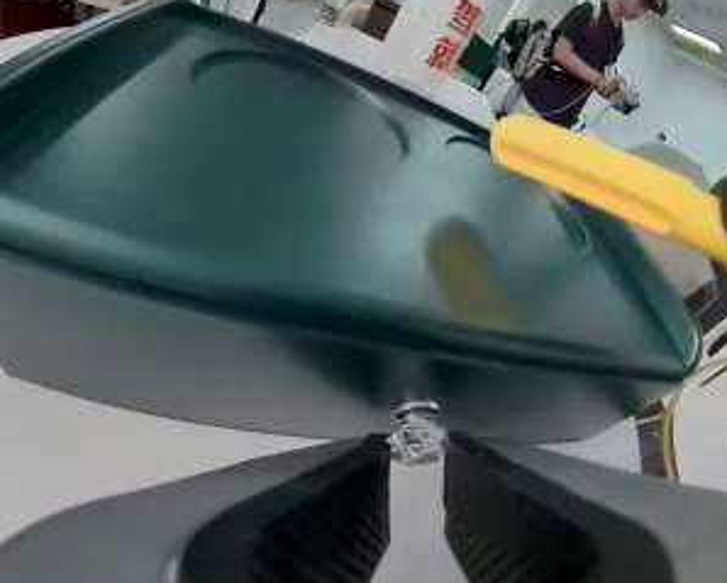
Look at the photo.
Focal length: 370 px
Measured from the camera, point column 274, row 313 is 3 in away.
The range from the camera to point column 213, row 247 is 3 in.
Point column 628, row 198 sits 4 in from the camera.
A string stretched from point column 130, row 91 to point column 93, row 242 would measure 2 in.
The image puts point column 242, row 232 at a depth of 3 in.
